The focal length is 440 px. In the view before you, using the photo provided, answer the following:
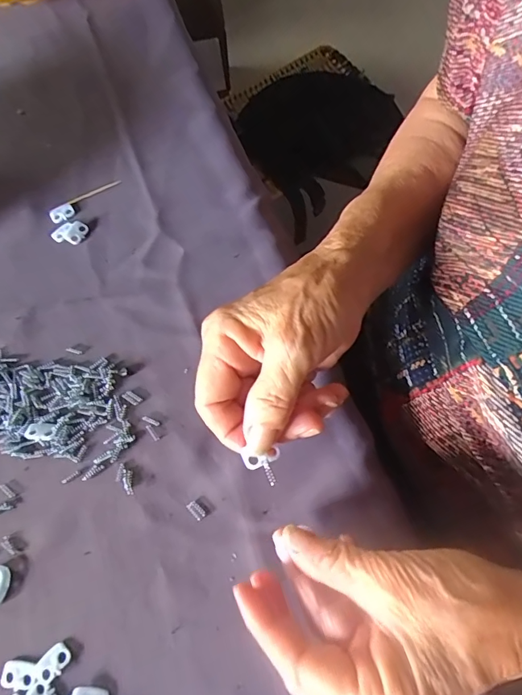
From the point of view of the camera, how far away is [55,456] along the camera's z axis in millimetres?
278

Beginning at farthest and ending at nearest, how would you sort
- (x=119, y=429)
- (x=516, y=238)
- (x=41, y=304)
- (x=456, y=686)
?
(x=41, y=304) → (x=119, y=429) → (x=516, y=238) → (x=456, y=686)

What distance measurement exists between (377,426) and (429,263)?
0.125m

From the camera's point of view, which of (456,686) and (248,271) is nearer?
(456,686)

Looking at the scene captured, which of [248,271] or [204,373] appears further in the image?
[248,271]

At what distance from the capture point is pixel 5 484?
27.3cm

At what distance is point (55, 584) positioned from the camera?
25.2cm

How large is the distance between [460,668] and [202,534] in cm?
14.4

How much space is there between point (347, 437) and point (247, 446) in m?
0.081

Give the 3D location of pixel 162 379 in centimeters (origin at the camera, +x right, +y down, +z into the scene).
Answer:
(-6.7, 2.2, 29.6)

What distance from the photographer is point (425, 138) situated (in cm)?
28.6

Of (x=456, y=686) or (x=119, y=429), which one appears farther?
(x=119, y=429)

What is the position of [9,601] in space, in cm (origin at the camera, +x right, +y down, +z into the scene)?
(-14.4, 14.6, 25.0)

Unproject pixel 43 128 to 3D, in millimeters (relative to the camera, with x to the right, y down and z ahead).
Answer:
(-190, -192, 381)

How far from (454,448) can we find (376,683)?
0.145 meters

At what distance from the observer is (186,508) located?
26.3 cm

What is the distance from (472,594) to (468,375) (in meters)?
0.116

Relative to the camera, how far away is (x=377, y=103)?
0.740 metres

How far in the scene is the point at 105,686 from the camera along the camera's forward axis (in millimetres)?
232

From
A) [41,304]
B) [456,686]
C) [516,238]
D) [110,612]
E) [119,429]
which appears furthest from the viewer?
[41,304]

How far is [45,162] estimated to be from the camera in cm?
36.7

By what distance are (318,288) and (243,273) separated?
117mm

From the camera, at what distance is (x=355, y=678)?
174mm
